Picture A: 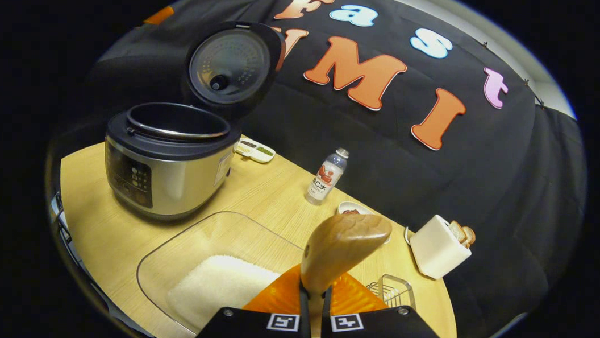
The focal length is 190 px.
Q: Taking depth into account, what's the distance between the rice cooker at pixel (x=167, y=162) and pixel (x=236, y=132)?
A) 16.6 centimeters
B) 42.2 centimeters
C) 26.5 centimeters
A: A) 16.6 centimeters
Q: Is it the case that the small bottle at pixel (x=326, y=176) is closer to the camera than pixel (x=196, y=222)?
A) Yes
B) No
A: B) No
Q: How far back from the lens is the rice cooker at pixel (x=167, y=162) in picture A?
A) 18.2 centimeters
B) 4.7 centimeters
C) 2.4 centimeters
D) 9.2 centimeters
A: A) 18.2 centimeters
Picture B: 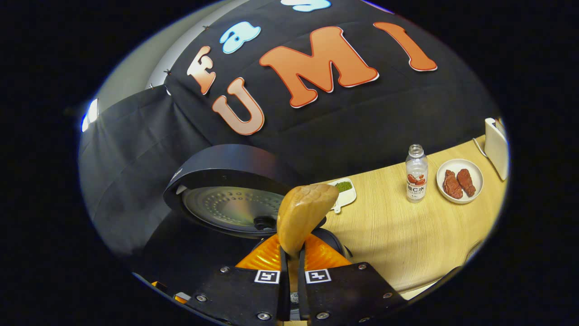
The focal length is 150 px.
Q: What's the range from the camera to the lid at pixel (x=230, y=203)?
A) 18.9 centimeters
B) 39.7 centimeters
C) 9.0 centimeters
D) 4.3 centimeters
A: A) 18.9 centimeters
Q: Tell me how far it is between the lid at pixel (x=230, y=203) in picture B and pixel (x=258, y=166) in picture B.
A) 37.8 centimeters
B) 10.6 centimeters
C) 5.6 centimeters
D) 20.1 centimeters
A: B) 10.6 centimeters
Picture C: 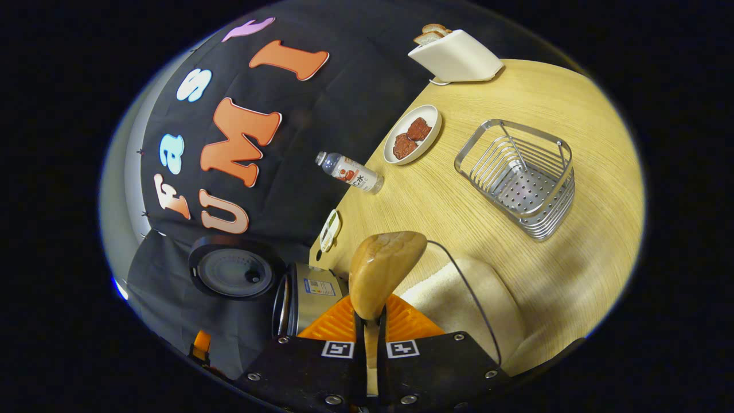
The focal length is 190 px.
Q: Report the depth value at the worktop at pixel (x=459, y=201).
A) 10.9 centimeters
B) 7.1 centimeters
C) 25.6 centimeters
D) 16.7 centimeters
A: C) 25.6 centimeters
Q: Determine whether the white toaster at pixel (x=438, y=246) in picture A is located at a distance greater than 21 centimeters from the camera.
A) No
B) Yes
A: B) Yes
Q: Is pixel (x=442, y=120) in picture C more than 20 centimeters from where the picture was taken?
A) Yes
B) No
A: A) Yes
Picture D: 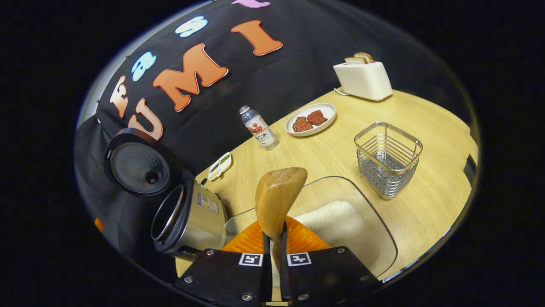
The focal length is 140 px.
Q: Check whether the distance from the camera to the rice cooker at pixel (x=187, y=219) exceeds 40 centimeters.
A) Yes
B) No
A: B) No
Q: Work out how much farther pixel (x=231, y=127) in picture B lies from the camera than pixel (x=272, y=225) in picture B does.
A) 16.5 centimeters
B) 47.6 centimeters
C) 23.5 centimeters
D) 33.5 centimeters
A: B) 47.6 centimeters
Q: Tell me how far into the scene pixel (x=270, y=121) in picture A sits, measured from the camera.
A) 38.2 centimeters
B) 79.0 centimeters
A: B) 79.0 centimeters
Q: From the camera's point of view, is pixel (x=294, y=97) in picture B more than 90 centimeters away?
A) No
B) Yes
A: A) No
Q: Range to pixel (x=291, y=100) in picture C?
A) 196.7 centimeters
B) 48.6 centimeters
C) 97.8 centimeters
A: B) 48.6 centimeters
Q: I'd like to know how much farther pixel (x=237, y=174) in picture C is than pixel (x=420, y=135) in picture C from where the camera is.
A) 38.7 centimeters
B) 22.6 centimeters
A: B) 22.6 centimeters
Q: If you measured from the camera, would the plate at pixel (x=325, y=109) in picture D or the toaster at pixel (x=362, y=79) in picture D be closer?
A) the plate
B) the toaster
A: B) the toaster
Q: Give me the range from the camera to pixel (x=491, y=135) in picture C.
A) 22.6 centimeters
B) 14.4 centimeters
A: A) 22.6 centimeters
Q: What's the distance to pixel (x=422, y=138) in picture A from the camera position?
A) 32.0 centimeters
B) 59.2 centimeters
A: B) 59.2 centimeters
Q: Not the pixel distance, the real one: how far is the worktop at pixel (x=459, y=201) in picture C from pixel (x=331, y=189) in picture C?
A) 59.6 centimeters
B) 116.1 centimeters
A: A) 59.6 centimeters
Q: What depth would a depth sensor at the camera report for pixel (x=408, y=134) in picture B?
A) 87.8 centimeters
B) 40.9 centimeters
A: B) 40.9 centimeters
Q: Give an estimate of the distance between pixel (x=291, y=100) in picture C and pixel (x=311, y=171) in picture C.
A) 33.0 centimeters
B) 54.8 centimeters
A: A) 33.0 centimeters
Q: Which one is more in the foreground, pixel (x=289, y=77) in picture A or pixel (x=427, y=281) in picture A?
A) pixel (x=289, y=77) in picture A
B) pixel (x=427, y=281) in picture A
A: B) pixel (x=427, y=281) in picture A
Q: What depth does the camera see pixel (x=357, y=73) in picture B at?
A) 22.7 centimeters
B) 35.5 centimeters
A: B) 35.5 centimeters
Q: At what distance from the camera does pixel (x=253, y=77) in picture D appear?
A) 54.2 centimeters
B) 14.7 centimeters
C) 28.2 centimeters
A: A) 54.2 centimeters
